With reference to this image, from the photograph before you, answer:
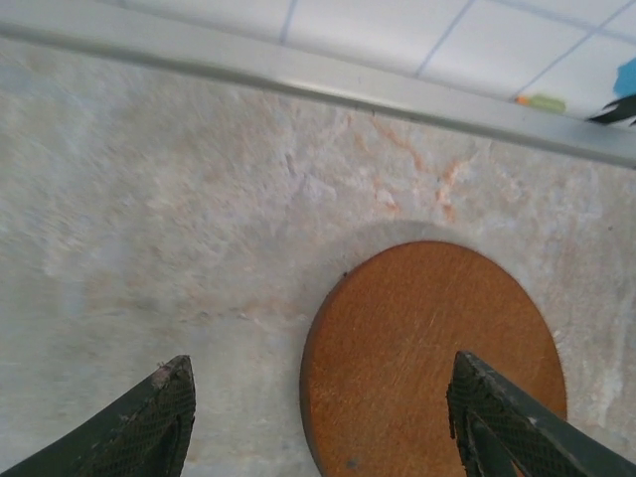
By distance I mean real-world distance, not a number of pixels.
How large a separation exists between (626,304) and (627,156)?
117mm

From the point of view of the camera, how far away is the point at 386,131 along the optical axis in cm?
18.0

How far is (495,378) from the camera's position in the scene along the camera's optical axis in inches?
3.02

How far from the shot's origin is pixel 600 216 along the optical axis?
0.210 metres

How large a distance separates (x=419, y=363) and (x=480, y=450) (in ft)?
0.194

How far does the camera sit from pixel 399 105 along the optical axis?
200 mm

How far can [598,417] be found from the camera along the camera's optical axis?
0.564 feet

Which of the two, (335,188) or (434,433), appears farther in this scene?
(335,188)

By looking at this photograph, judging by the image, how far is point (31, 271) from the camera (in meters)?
0.120

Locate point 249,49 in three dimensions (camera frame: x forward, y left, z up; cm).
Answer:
(17.9, 3.1, 8.9)

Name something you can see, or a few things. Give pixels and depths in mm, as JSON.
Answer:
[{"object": "back wall", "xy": [299, 75], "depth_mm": 182}]

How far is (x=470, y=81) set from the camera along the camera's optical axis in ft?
0.745

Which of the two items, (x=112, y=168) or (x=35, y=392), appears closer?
(x=35, y=392)

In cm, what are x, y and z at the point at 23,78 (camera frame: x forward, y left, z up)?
(13.6, 10.3, 5.7)

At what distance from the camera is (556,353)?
16.0 centimetres

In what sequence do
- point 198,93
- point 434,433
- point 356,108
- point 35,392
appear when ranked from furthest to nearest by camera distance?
1. point 356,108
2. point 198,93
3. point 434,433
4. point 35,392

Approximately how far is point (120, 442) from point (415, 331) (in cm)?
10.6

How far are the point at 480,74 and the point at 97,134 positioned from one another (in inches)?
7.96
